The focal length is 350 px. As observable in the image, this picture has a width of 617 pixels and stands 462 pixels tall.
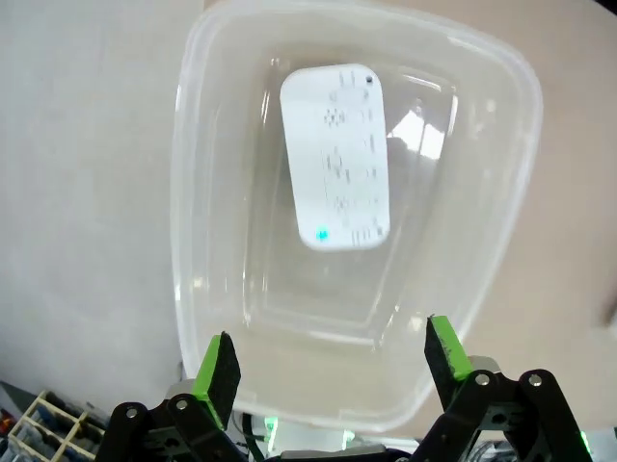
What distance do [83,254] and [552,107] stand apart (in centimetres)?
160.5

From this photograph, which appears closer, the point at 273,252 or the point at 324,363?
the point at 273,252

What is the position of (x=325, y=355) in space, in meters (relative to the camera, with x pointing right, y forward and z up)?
(0.020, 0.384, -0.138)

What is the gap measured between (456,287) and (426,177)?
0.398ft

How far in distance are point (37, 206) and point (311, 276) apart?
1487 mm

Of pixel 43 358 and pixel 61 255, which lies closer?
pixel 61 255

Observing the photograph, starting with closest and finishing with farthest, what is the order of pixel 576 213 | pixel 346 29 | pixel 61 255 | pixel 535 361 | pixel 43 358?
pixel 346 29 → pixel 576 213 → pixel 535 361 → pixel 61 255 → pixel 43 358

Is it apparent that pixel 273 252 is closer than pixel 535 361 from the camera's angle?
Yes

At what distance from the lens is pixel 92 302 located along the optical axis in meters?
1.480

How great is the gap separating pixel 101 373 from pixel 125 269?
0.937 metres

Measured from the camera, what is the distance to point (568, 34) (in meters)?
0.209

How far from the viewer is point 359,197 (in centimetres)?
25.0

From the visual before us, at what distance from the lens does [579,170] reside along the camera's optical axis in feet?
0.855

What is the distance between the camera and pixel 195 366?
0.288 m

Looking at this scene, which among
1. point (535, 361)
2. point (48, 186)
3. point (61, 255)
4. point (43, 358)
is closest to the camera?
point (535, 361)

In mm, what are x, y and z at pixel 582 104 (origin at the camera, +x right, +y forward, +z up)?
(254, 234, 121)

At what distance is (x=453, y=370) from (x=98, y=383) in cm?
238.0

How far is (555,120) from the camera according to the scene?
24.6 cm

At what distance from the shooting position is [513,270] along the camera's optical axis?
31.4cm

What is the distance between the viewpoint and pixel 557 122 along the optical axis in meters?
0.246

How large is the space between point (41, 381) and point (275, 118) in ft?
9.786

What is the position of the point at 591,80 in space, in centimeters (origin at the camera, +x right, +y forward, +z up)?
(26.3, 22.2, 14.4)

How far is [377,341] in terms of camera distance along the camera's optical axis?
1.210ft
